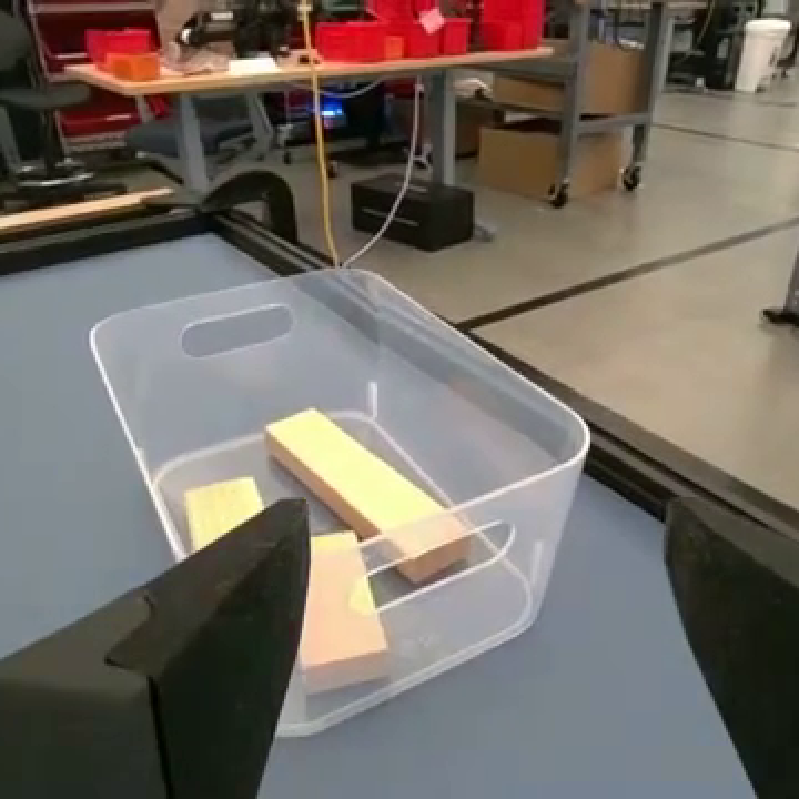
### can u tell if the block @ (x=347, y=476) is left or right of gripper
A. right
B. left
B

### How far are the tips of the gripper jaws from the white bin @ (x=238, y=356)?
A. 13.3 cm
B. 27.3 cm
B

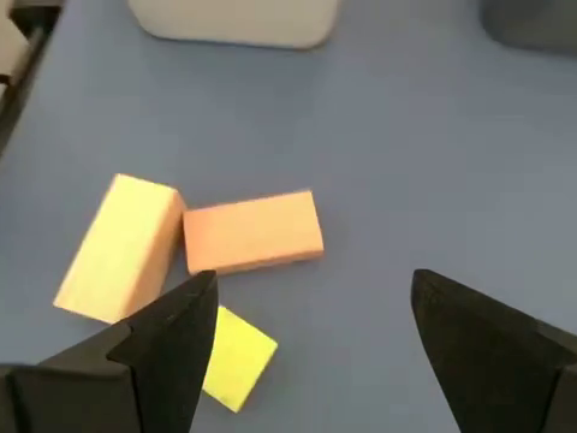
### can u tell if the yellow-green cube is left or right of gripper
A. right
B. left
B

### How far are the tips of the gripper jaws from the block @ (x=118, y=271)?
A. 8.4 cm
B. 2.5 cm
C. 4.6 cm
A

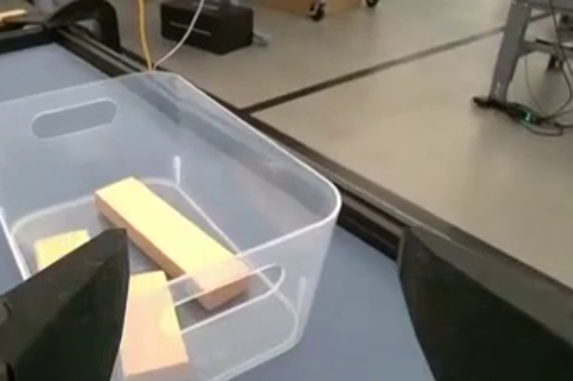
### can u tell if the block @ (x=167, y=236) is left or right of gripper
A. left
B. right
A

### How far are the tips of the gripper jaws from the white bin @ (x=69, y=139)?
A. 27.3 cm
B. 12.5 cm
A

